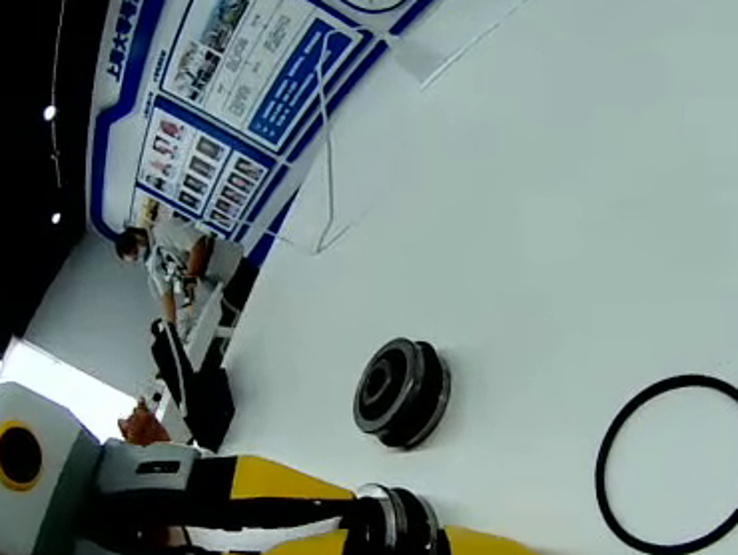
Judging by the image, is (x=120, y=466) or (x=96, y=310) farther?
(x=96, y=310)

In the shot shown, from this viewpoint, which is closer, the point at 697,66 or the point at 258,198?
the point at 697,66

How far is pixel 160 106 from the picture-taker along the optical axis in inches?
104.16

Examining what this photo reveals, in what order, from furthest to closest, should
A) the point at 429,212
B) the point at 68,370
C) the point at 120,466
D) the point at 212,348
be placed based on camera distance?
the point at 68,370
the point at 212,348
the point at 429,212
the point at 120,466

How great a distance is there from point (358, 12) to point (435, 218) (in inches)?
86.40

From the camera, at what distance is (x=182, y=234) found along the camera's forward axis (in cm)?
231.5

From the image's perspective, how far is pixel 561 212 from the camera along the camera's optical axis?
0.155m

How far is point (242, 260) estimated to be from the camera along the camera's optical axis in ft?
8.264

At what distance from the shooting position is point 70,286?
3.897 metres

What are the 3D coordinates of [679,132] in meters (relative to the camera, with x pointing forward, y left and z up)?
(0.116, -0.109, 0.057)

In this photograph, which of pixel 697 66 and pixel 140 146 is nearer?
pixel 697 66

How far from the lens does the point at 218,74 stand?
2383 mm

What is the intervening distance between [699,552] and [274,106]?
283.8 cm

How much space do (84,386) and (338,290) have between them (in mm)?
4643

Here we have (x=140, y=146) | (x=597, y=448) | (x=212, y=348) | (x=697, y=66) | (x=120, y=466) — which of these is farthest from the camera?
(x=140, y=146)

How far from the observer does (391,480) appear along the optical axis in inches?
6.18

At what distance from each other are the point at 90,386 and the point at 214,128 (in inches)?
118.87

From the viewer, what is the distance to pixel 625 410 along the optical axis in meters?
0.090

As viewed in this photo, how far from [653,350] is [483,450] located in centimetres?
6.4

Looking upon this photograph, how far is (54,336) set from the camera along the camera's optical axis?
3671mm

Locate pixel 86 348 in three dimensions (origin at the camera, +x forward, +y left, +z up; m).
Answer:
(3.805, 3.088, -0.656)

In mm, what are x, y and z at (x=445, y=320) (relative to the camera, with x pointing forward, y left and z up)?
(186, -34, -19)
